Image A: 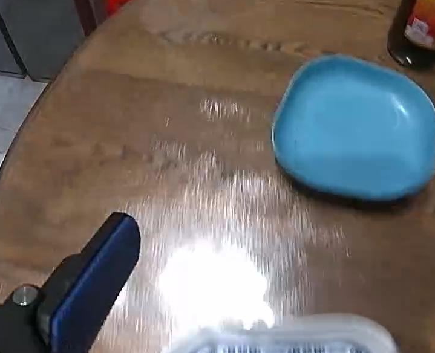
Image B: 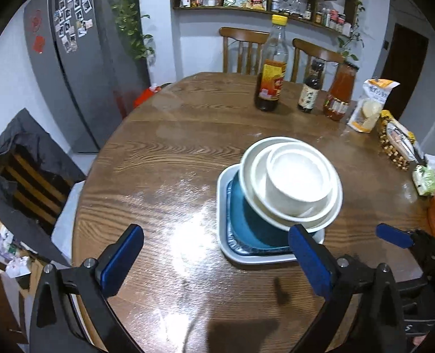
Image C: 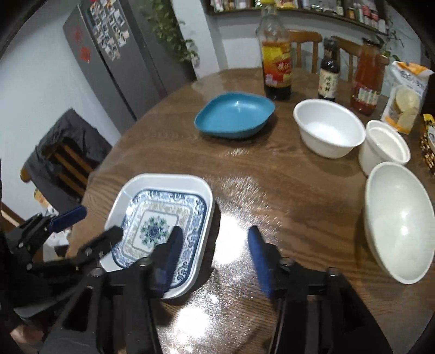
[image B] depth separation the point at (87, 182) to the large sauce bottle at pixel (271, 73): 4 cm
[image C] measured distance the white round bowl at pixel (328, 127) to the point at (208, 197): 24 cm
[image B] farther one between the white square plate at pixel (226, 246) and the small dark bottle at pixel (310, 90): the small dark bottle
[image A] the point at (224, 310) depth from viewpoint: 24 cm
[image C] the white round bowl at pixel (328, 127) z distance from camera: 23 cm
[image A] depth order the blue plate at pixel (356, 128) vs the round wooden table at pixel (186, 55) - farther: the round wooden table
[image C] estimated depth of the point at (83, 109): 116 cm
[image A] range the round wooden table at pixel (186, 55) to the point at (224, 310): 24 cm
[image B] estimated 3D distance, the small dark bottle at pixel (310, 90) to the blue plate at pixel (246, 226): 38 cm
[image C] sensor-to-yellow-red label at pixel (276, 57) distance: 23 cm
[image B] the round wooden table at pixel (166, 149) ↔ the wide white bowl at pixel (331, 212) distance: 29 cm
